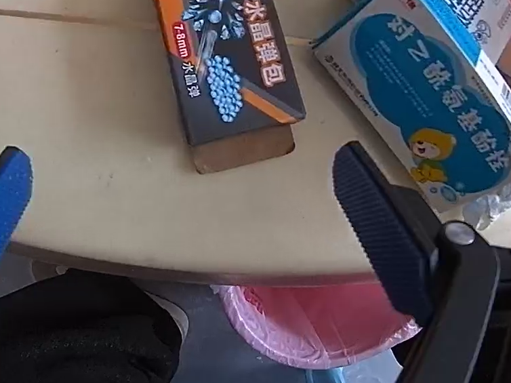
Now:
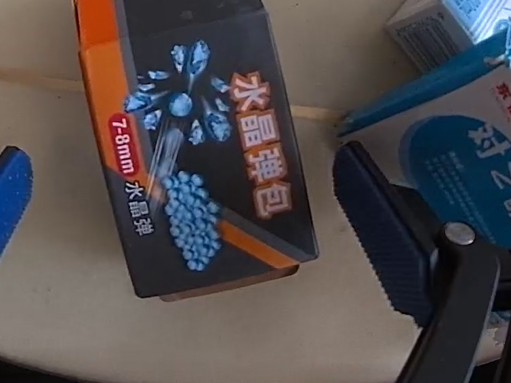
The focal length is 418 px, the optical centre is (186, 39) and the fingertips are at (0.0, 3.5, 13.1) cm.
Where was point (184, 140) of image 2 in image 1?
[217, 37]
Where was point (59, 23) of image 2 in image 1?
out of view
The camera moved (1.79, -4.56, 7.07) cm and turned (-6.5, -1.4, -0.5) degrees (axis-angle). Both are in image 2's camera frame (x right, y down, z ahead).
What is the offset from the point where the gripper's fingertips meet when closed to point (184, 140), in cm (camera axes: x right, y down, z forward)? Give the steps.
Match in image 1: (217, 37)
Lens distortion: small
Corrected for the turn = (217, 37) rotated by (6.5, 1.4, 0.5) degrees = (228, -10)
Shift in y = -10 − 140 = -150 px
Pixels from centre = -10 − 39 = -49 px
Depth = (focal length × move down − pixels from centre × move ahead) ÷ shift = (418 × (-4.56) − (-49) × 7.07) ÷ (-150) = (-1906.08 − (-346.43)) ÷ (-150) = -1559.65 ÷ (-150) = 10.4 cm
Right of the camera = (x − centre x) × depth ÷ focal length = (184 − 186) × 10.4 ÷ 418 = 0.0 cm
Down from the camera = (y − centre y) × depth ÷ focal length = (140 − 39) × 10.4 ÷ 418 = 2.5 cm
From the fingertips = (right, down, depth) − fingertips = (0.0, 2.5, 10.4) − (0.0, 3.5, 13.1) = (0.0, -1.0, -2.7) cm
Is that point where the fingertips would close? maybe
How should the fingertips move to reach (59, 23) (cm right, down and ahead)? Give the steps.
Match in image 1: out of view, so can't triangulate
Depth ≈ 13.6 cm
Right of the camera ≈ -4.3 cm
Down from the camera ≈ -0.6 cm
From the fingertips = (right, down, depth) − fingertips = (-4.3, -0.6, 13.6) − (0.0, 3.5, 13.1) = (-4.3, -4.1, 0.5) cm
Is that point where the fingertips would close? no
